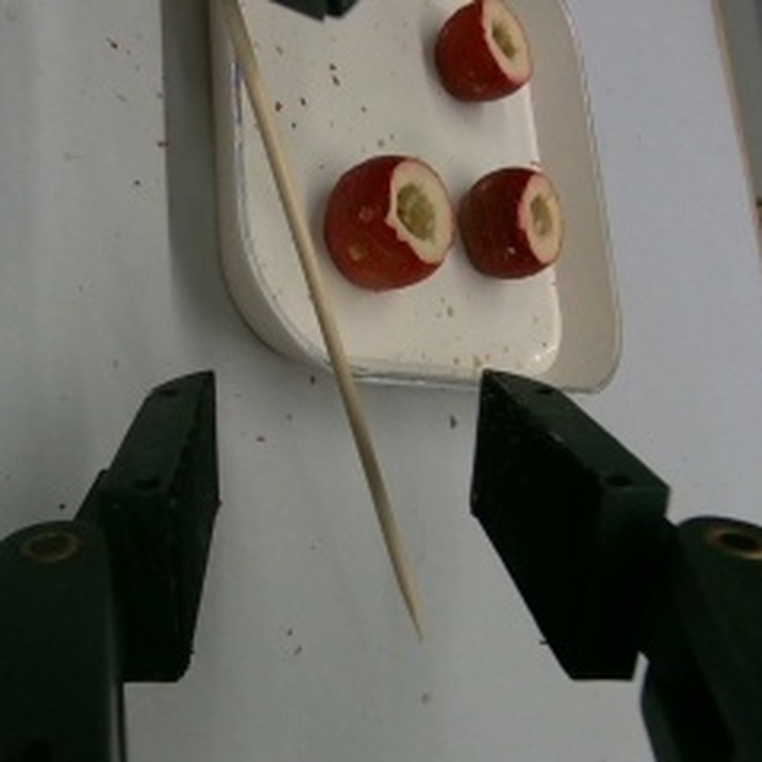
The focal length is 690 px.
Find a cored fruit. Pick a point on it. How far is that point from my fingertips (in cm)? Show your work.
Where the fingertips would meet: at (342, 420), depth: about 11.2 cm
Cored fruit: at (388, 227), depth: about 15.2 cm
Forward = object depth - fingertip depth = 15.2 - 11.2 = 4.0 cm
Right of the fingertips: about 1.4 cm
Down from the fingertips: about -4.0 cm
Straight-line distance = sqrt(forward^2 + right^2 + down^2) = sqrt(4.0^2 + 1.4^2 + (-4.0)^2) = 5.8 cm
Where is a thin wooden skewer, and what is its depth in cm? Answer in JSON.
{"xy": [239, 36], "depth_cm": 13.3}
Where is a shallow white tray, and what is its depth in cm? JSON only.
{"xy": [366, 106], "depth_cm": 18.4}
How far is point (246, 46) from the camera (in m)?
0.132
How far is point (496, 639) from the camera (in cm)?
18.7
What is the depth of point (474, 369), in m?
0.196
